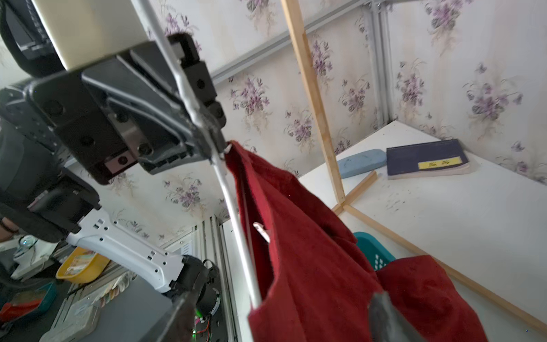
Looking at this photo, what's the depth of the spot at (x=279, y=0) in millimeters? Answer in JSON.
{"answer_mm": 617}
Estimate how far from the lens the spot at (x=463, y=321) is. (Unit: millimeters) Answer in JSON.
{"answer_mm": 275}
Range to the spot at (x=231, y=15) in millimeters? Answer in JSON.
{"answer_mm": 599}
please estimate depth for the spot at (x=37, y=202)
(Unit: millimeters) Answer in JSON.
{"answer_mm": 351}
From the camera's point of view, which is nearer: the spot at (x=189, y=242) or the spot at (x=325, y=3)? Answer in JSON.
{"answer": "spot at (x=325, y=3)"}
Estimate depth: the spot at (x=257, y=18). (Unit: millimeters) Answer in JSON.
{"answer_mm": 620}
Determine the distance from the spot at (x=325, y=3) to the spot at (x=463, y=321). (Unit: millimeters) Answer in JSON.
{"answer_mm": 723}
How far would I have to move to get from the spot at (x=279, y=0) to the spot at (x=231, y=15) in a straight line in millimeters? Answer in JSON.
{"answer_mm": 135}
